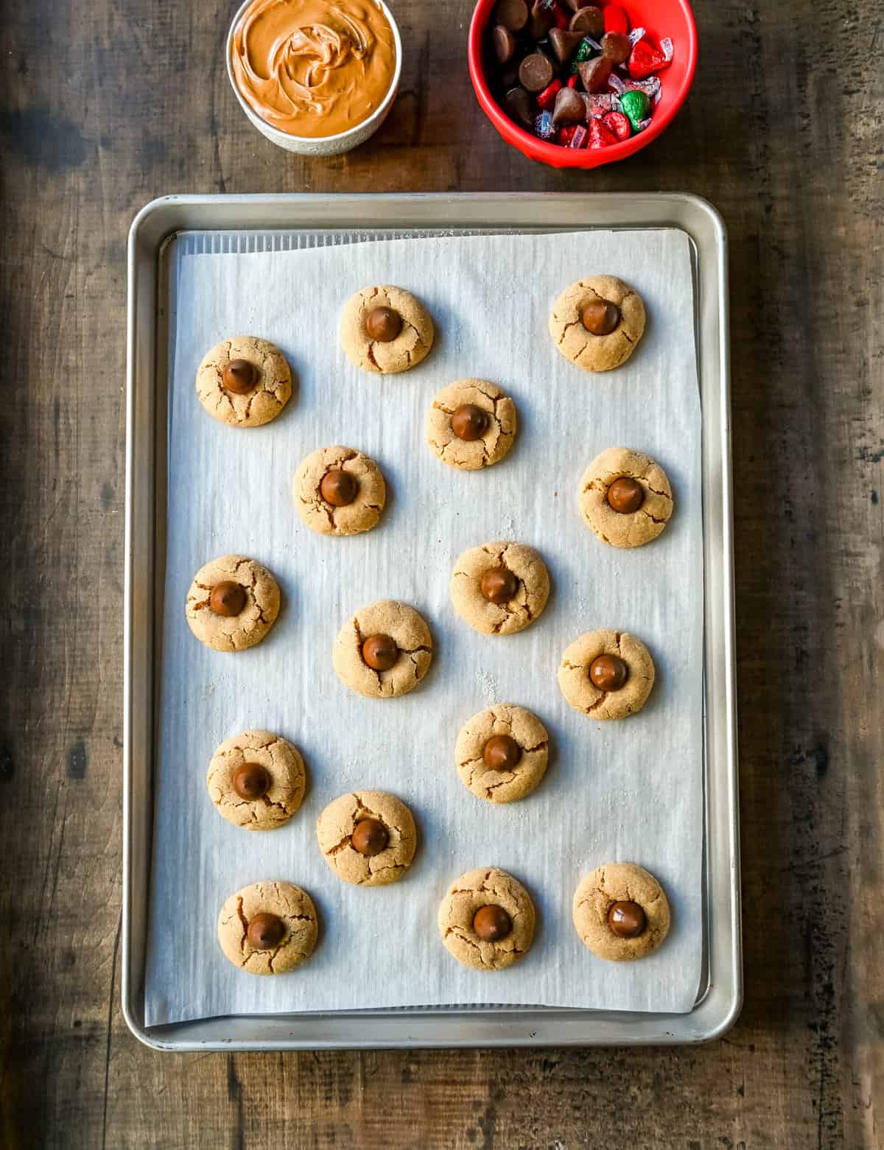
**What's the end-to-end length of the parchment paper at (467, 667)?
1: 7.5 inches
2: 16.2 inches
3: 3.5 inches**
2

**What's the 3D distance the metal baking sheet at (377, 225) to the cracked cookie at (256, 780)?
1: 12.1 inches
2: 36.9 inches
3: 21.1 inches**
1

**Let me know the length of the metal baking sheet.
1: 33.9 inches
2: 18.0 inches**
2

**What is the distance between the camera and the peanut butter blossom cookie at (502, 754)?
1: 28.3 inches
2: 45.3 inches**
1

**Give your best guess for how wide the cracked cookie at (256, 780) is.
1: 1.0 inches
2: 1.4 inches
3: 2.1 inches**
3

